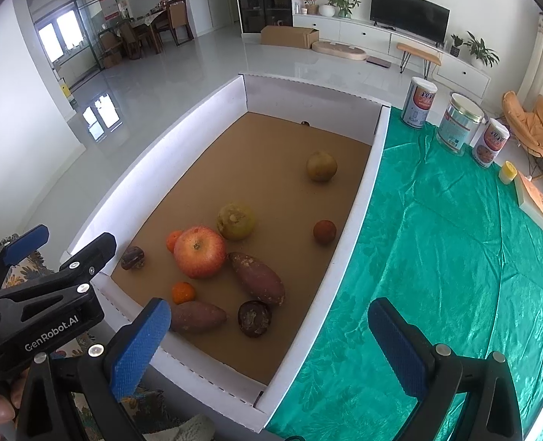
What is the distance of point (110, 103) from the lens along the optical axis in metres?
1.928

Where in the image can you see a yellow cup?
[508,173]

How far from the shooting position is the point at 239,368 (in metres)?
0.235

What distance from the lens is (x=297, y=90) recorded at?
0.399 meters

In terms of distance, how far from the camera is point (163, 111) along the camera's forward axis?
1591 mm

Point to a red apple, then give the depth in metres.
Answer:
(200, 251), 0.264 metres

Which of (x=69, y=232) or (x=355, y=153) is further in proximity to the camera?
(x=69, y=232)

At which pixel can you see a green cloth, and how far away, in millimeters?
(455, 275), 277 millimeters

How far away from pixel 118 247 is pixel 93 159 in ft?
5.390

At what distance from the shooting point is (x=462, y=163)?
0.403 meters

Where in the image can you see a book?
(539, 208)

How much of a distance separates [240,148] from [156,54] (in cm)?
398.9

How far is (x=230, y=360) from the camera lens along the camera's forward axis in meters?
0.239

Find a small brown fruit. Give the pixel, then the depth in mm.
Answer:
(324, 232), 299 mm

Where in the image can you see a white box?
[356,206]

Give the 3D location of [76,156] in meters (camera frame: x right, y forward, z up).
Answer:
(-1.591, 1.375, 0.555)

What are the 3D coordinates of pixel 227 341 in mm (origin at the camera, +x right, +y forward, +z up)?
(-52, 252, -144)

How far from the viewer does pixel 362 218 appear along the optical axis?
0.736ft

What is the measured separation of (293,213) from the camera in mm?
344

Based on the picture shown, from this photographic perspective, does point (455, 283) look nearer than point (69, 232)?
Yes

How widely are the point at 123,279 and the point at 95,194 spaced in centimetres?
127.6

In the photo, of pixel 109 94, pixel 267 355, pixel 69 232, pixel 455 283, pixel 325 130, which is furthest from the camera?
pixel 109 94

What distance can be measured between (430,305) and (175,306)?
13.47 inches
